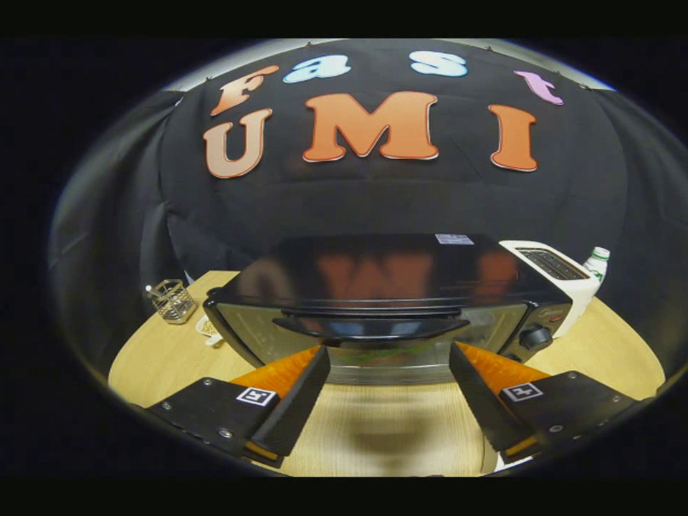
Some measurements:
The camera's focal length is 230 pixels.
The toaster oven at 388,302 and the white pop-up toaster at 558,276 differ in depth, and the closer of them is the toaster oven.
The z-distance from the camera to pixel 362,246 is 30.1 cm.
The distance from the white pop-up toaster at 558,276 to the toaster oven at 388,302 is 29.3 cm.
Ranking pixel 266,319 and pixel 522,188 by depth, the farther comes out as pixel 522,188.
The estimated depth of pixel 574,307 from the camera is 21.8 cm.
